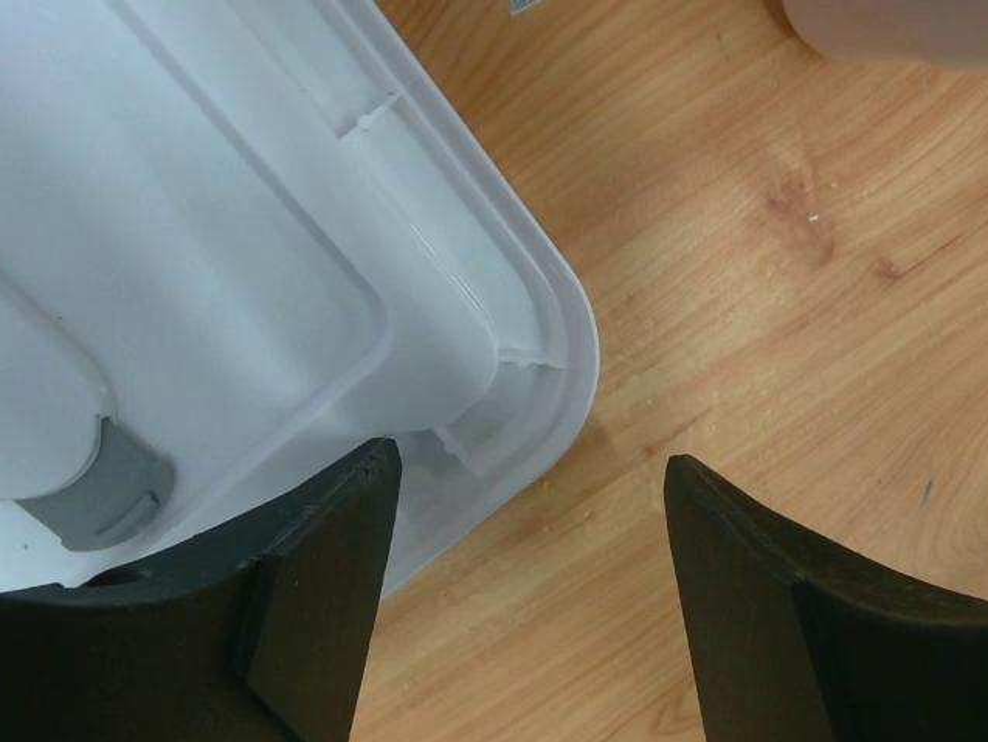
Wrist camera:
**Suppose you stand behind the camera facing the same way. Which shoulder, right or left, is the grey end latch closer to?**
left

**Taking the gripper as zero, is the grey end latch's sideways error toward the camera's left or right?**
left

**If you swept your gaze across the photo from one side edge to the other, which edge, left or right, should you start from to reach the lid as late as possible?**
right

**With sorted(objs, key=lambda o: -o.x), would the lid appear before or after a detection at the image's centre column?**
after

